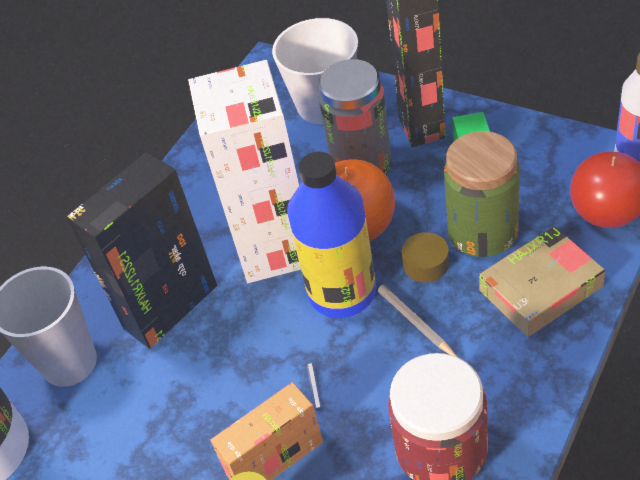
From the viewpoint of this photo, pixel (156, 434) is thirty-five inches away.
Of the cup at (312, 56) and pixel (254, 238), the one with the larger depth is the cup at (312, 56).
In this image, the depth of pixel (384, 121) is roughly thirty-nine inches.
